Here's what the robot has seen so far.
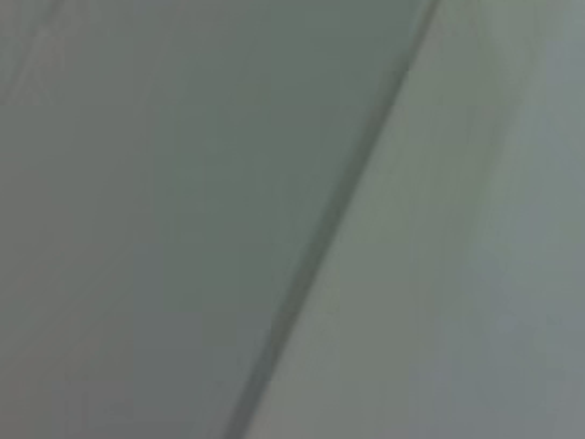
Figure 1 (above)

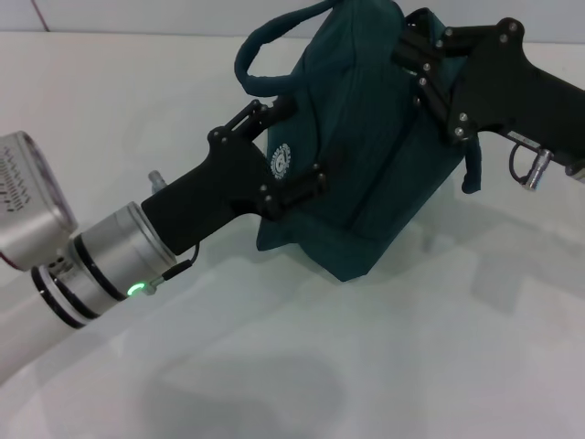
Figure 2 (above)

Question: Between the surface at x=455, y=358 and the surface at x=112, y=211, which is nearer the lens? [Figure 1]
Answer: surface at x=455, y=358

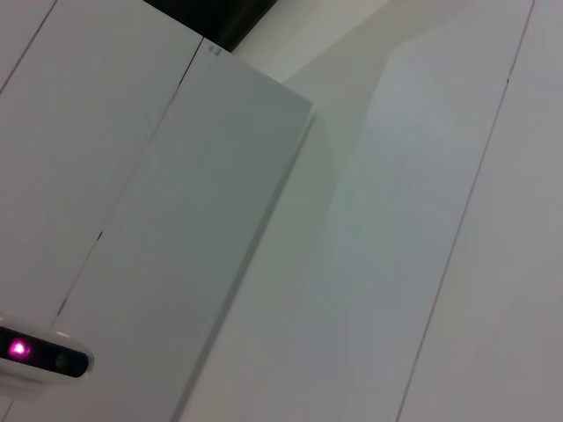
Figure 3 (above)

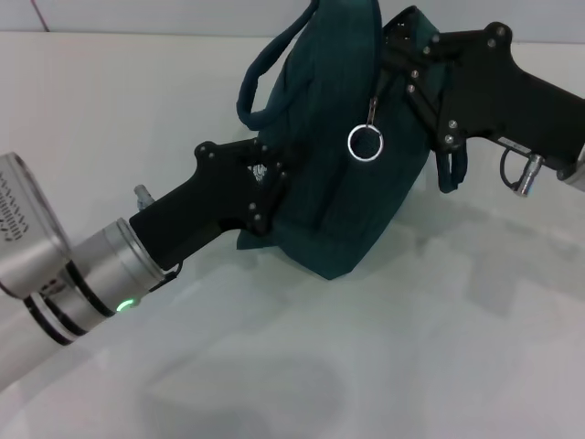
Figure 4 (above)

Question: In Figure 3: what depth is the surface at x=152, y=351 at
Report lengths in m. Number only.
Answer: 1.37

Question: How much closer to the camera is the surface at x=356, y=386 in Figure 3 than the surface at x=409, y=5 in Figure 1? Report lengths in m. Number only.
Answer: 0.78

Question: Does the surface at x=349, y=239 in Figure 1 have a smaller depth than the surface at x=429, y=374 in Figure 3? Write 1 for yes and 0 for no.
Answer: 0

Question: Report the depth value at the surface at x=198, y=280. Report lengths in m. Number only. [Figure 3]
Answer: 1.44

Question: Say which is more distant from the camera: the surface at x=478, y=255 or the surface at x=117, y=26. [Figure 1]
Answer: surface at x=117, y=26

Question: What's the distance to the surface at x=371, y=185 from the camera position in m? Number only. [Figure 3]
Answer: 1.02

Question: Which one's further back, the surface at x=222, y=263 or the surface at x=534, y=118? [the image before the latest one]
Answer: surface at x=222, y=263

